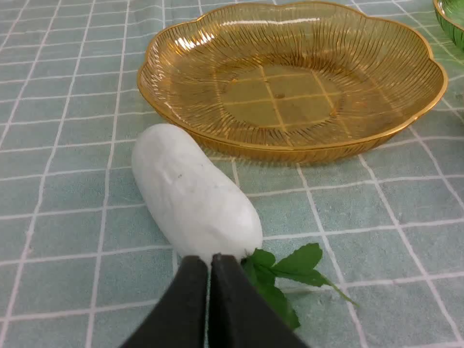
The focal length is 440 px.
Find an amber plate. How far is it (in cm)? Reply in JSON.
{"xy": [298, 153], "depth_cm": 29.2}
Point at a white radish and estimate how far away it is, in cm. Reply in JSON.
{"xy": [192, 193], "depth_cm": 23.7}
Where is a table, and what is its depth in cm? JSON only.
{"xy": [8, 193], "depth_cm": 32.1}
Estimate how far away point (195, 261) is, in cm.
11.0
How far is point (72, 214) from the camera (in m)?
0.301
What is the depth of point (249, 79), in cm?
41.6
